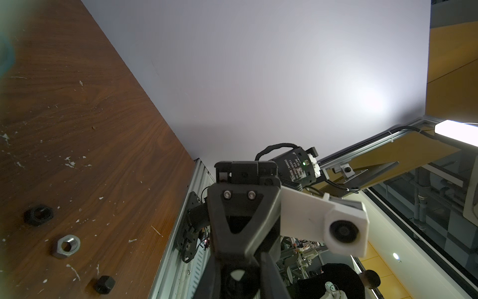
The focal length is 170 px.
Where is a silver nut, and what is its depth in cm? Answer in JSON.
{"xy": [68, 243], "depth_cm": 22.2}
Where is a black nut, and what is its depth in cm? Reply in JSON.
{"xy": [40, 216], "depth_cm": 20.5}
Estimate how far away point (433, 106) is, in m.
0.65
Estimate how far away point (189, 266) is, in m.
0.41
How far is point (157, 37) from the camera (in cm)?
52.0
